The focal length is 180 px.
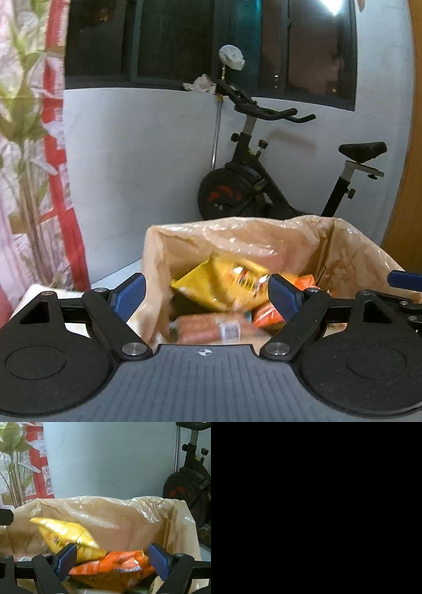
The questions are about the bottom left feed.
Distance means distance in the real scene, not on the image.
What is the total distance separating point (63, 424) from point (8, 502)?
658 mm

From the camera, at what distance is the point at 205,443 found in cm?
119.5

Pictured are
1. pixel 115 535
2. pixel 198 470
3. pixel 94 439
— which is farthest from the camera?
pixel 94 439

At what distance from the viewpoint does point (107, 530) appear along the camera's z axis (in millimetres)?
323

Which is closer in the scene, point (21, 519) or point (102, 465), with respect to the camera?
point (21, 519)

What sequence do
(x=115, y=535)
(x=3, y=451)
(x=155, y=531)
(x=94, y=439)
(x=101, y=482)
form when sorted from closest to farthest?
(x=155, y=531)
(x=115, y=535)
(x=3, y=451)
(x=94, y=439)
(x=101, y=482)

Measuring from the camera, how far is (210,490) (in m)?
1.014

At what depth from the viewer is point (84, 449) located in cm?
115.9

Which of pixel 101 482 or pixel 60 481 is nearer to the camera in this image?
pixel 60 481

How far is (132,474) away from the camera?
136.9 cm

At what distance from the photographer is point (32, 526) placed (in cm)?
32.9

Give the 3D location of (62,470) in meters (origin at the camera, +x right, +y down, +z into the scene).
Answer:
(-0.286, -0.246, 1.133)

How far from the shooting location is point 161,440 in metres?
1.393

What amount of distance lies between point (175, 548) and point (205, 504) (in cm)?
103.6

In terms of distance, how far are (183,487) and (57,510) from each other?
1095mm

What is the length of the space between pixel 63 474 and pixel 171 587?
1153 mm

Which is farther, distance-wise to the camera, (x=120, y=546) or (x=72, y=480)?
(x=72, y=480)

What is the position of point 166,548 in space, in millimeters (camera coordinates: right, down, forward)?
(102, 68, 283)

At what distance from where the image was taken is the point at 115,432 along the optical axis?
1.223 m

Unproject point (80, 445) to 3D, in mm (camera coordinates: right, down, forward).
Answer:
(-171, -414, 1142)

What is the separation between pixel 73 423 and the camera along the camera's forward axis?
1.073 metres

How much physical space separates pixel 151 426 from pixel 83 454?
0.628m

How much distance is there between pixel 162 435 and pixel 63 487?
3.040 ft
